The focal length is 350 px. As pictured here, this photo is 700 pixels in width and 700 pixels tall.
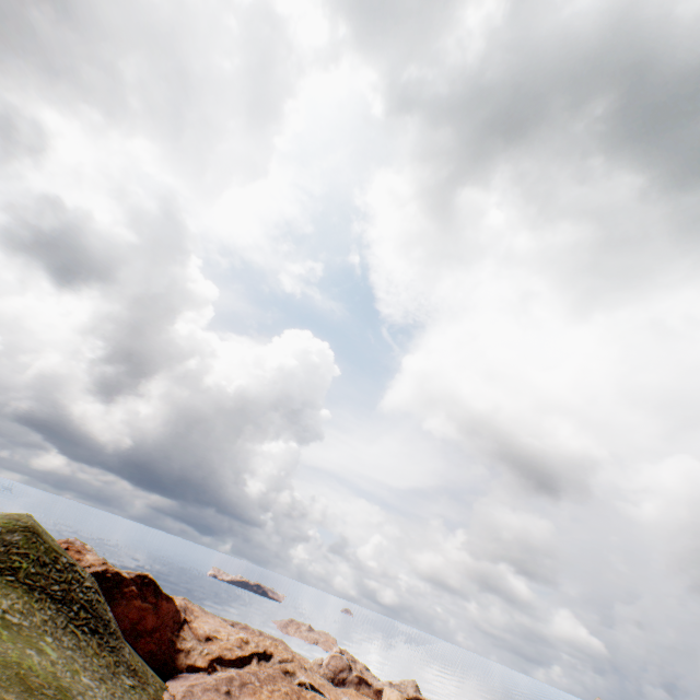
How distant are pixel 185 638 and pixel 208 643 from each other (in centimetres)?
686

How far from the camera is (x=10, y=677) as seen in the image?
1945cm

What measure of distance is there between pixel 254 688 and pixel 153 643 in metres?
15.1

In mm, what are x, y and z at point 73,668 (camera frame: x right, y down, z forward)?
(-20885, 24111, 26469)

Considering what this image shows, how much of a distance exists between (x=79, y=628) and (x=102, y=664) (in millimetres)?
3742

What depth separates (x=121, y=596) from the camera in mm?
45688

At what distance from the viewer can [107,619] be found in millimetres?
35938

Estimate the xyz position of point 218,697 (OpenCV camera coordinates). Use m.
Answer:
(-14.69, 38.70, 39.00)

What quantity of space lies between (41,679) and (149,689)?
1834 centimetres

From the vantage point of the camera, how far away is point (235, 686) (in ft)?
143

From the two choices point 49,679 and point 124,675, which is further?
point 124,675

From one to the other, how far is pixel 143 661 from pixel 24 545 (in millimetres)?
20660

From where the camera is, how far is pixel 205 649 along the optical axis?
184 ft

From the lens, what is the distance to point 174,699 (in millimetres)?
34812

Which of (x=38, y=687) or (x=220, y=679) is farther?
(x=220, y=679)

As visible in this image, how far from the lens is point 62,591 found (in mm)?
33188

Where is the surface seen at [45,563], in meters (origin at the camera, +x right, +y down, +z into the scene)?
(-29.35, 20.60, 33.72)

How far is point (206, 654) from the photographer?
181 feet

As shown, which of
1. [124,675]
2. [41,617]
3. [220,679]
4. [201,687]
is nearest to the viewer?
[41,617]

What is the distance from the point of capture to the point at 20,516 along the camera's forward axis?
125 ft

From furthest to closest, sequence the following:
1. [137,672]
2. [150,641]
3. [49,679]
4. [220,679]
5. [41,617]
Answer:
[150,641] → [220,679] → [137,672] → [41,617] → [49,679]

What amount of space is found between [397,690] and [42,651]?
263 ft

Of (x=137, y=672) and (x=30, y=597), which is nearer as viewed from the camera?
(x=30, y=597)
